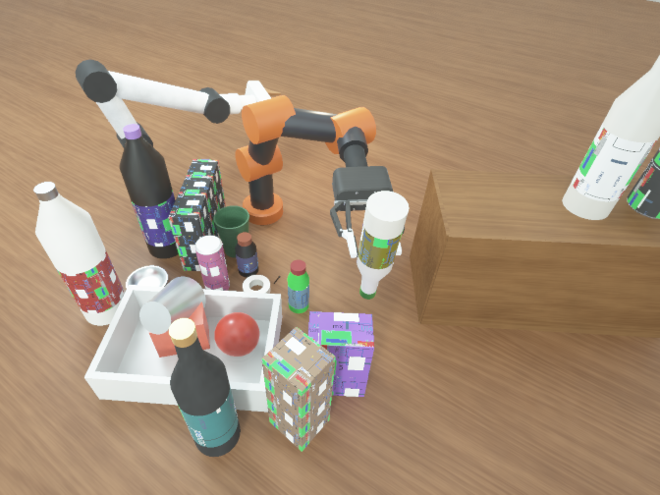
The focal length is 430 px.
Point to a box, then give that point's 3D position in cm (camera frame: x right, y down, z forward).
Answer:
[347,348], at (2.6, 15.4, 66.5)

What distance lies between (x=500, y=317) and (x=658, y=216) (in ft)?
1.02

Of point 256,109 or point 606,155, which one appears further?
point 256,109

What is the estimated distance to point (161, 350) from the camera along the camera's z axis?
79.0 centimetres

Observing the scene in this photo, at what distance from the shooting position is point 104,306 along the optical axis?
0.82 metres

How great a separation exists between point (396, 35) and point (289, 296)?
165.9cm

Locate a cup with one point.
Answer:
(231, 220)

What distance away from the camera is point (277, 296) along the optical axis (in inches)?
32.74

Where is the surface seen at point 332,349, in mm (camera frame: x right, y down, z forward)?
(3, 156, 667)

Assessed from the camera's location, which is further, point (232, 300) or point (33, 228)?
point (33, 228)

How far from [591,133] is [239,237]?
1238 millimetres

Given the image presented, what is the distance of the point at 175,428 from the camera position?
0.72 meters

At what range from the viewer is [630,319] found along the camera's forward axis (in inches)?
33.84

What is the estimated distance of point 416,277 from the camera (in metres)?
0.94

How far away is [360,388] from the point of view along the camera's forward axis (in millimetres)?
752

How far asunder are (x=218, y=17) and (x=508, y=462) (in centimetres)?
228.0

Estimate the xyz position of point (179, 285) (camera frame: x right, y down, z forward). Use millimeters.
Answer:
(-275, 69, 779)

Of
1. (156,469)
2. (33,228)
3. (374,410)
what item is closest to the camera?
(156,469)

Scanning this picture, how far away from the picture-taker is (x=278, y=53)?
6.139 feet

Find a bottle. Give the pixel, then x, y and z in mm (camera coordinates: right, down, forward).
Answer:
[148,192], at (-364, -111, 856)
